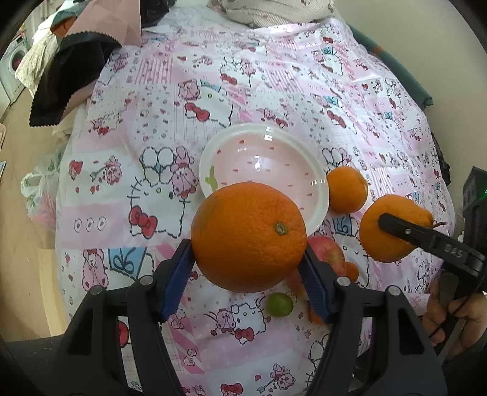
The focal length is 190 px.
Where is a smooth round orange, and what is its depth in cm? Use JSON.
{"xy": [248, 236], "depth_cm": 8.3}
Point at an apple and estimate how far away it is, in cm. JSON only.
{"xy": [327, 251], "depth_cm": 19.5}
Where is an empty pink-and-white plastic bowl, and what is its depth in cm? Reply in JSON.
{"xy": [320, 178], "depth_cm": 29.3}
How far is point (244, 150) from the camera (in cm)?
30.0
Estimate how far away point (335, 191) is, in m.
0.275
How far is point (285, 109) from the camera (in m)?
0.376
